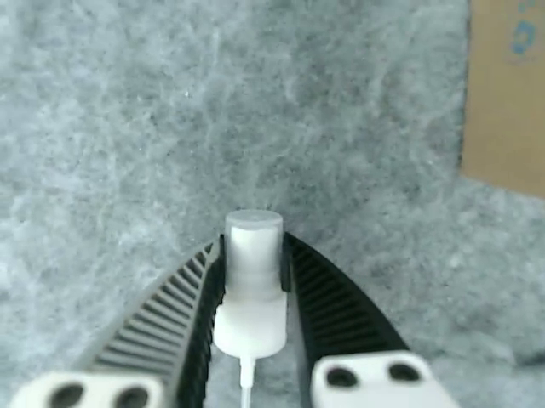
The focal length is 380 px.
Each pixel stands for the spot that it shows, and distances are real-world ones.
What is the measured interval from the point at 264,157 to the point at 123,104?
0.144ft

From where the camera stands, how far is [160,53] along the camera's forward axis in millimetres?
110

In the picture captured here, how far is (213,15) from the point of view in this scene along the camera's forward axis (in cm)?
10.8

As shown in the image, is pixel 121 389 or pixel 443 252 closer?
pixel 121 389

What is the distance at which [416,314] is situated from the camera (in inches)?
5.19

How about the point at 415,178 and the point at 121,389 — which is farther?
the point at 415,178

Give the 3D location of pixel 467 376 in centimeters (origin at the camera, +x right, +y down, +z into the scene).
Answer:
(6.9, 6.0, 13.7)

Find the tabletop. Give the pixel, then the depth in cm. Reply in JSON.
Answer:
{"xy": [120, 119], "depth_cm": 11.4}

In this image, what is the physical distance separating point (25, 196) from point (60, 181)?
1.2 centimetres

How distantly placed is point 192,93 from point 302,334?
0.074m

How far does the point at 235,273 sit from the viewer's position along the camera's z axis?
0.116 m

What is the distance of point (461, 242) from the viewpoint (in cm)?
12.6

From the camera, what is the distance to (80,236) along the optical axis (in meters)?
0.121

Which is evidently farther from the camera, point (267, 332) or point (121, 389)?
point (267, 332)

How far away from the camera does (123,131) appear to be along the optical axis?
0.376 ft

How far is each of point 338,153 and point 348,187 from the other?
11 mm

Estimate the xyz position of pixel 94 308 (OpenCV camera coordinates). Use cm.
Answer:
(-5.9, 3.4, 12.7)

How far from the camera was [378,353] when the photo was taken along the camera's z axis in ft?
0.259
